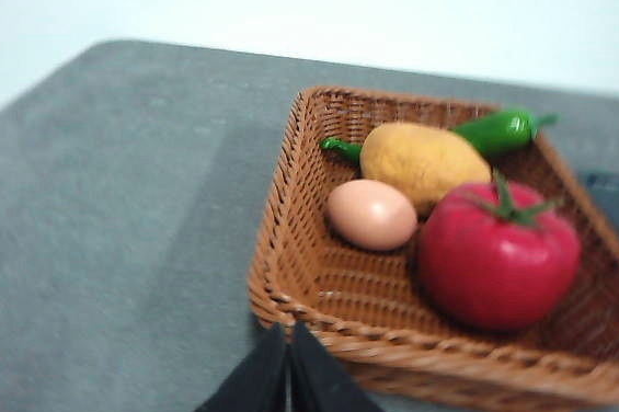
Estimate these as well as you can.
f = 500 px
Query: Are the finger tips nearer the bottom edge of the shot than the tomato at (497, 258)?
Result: Yes.
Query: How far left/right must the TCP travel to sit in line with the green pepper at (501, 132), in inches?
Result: Right by 6.3 in.
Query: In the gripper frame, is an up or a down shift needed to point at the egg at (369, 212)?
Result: Down.
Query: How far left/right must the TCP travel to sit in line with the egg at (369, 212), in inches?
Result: Right by 1.9 in.
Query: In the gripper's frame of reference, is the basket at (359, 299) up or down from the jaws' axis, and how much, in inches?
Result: Down by 3.0 in.
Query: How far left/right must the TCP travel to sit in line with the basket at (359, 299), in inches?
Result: Right by 1.6 in.
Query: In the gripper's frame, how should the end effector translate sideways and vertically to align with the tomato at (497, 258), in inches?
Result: Right by 3.9 in, down by 1.3 in.
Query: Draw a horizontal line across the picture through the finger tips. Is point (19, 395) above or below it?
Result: Below.
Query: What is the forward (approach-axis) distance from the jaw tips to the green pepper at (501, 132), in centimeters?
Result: 27.3 cm.
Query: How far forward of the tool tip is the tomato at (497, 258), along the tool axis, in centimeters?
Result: 11.4 cm.
